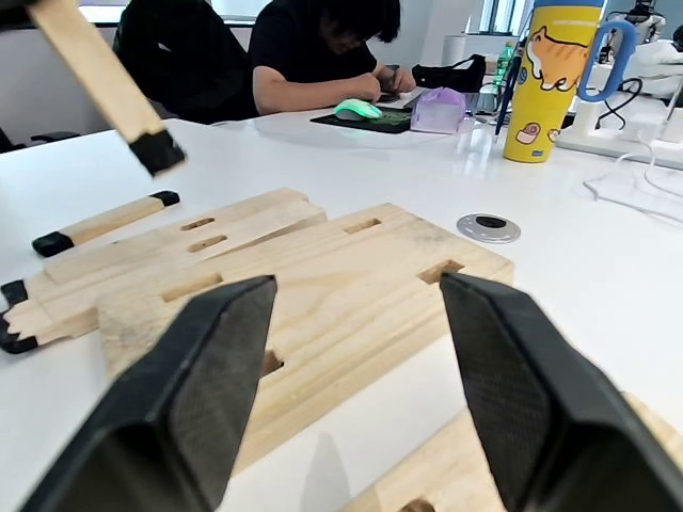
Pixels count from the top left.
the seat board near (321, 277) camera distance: 8.4in.
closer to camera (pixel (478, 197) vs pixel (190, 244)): Pixel (190, 244).
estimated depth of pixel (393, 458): 5.6in.
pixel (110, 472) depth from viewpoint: 1.9in.
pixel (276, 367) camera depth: 6.4in.
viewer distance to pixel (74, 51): 6.9in.
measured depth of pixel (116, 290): 8.2in.
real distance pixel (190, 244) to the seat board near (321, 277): 4.8in.
